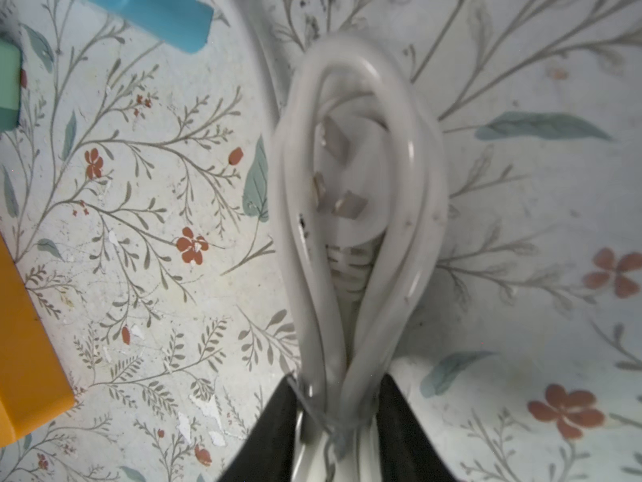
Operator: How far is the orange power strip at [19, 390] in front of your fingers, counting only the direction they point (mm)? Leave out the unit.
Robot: 49
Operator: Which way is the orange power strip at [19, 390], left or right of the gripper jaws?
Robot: left
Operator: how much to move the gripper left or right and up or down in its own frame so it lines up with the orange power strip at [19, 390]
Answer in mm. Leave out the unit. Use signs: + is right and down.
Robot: [-206, 72]
